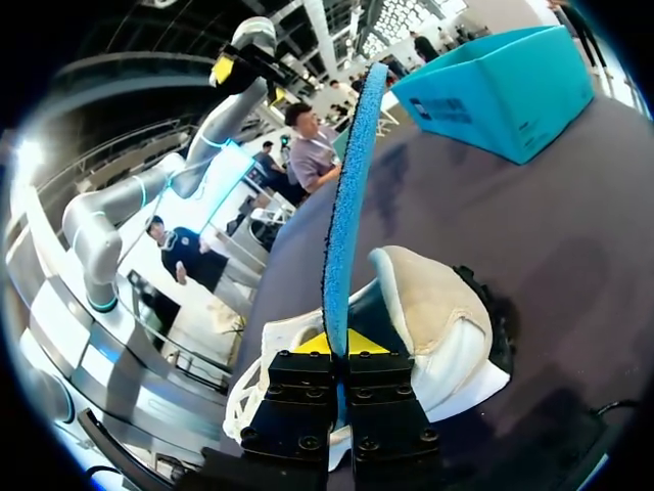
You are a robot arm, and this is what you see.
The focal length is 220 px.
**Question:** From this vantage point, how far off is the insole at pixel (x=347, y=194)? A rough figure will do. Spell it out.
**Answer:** seven centimetres

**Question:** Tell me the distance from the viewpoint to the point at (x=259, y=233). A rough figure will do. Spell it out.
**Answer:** three hundred forty-three centimetres

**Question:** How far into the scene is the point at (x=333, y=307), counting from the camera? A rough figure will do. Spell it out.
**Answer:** eight centimetres

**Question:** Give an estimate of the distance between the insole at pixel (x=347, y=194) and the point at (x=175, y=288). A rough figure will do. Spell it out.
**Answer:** two hundred ninety-seven centimetres

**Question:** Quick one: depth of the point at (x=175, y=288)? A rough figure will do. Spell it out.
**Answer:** two hundred eleven centimetres

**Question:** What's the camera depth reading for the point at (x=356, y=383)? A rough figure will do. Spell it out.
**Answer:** seven centimetres

